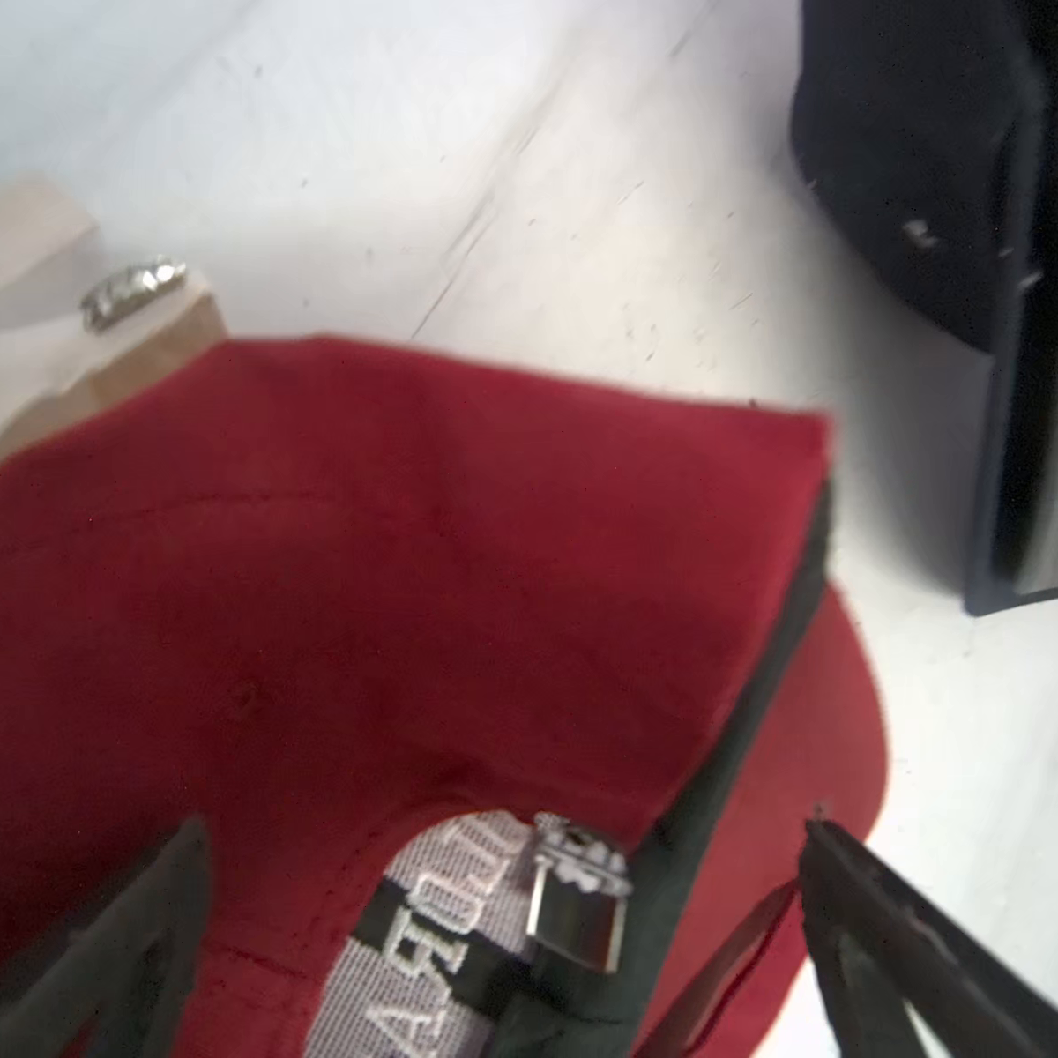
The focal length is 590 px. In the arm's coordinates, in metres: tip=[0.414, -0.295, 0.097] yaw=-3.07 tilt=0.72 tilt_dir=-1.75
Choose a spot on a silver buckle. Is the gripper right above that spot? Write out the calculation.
Silver buckle: at (579, 897)
Spot straight below the gripper: (474, 805)
Error right in the picture: about 0.020 m
Error up in the picture: about -0.014 m
Picture right, in the arm's axes = (cos(yaw), sin(yaw)) = (cos(-3.07), sin(-3.07)) = (-0.997, -0.072)
Picture up, in the arm's axes = (-sin(yaw), cos(yaw)) = (0.072, -0.997)
Move = error right * picture right + error up * picture up = 0.020 * (-0.997, -0.072) + (-0.014) * (0.072, -0.997) = (-0.021, 0.013) m
Target = tip + move = (0.414, -0.295) + (-0.021, 0.013) = (0.393, -0.282) m
Length of the move = sqrt((-0.021)^2 + 0.013^2) = 0.025 m
Lined up (within 0.02 m)? 0.025 >= 0.02, so no
